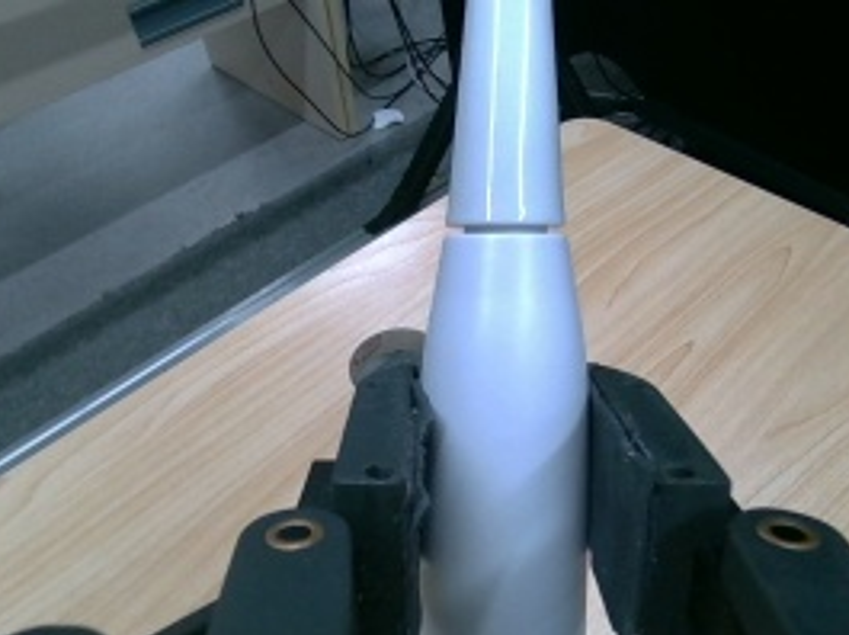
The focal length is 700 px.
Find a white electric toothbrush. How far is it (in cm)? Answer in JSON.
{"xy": [501, 588], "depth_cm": 9.1}
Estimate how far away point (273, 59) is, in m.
1.513
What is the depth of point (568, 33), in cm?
142.9
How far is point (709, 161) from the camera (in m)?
1.336
